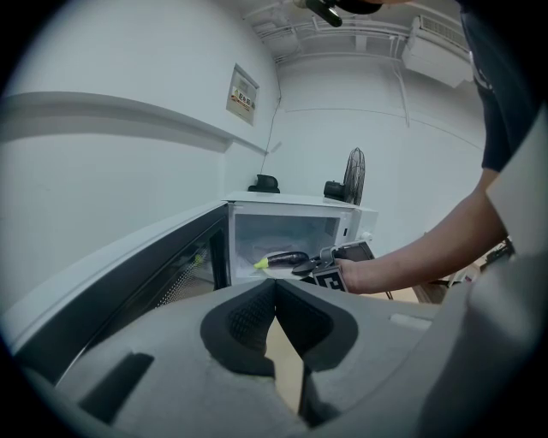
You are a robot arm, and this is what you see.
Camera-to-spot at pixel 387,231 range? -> ~1.38 m
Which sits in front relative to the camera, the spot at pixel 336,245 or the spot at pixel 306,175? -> The spot at pixel 336,245
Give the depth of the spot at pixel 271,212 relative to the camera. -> ~0.30 m
